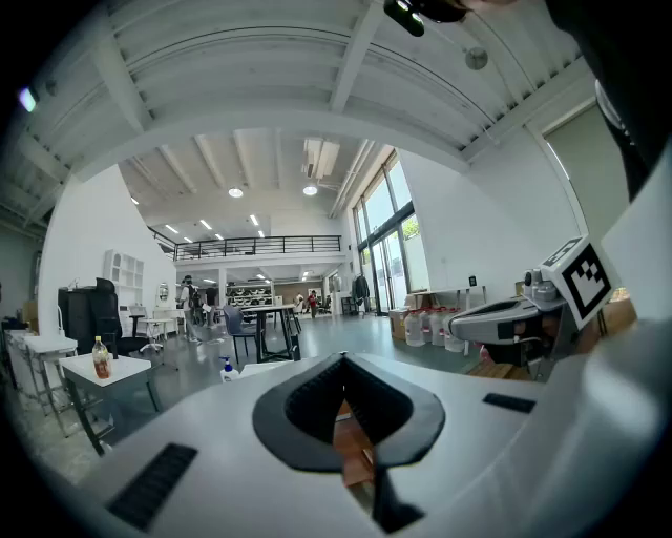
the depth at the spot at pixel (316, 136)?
Around 157.0 in.
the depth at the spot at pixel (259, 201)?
Around 254.7 in.
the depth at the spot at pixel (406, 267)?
Around 143.3 in.
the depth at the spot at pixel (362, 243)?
Around 220.3 in.
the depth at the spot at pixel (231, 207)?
Around 244.8 in.
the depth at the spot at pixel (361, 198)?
Around 212.8 in.
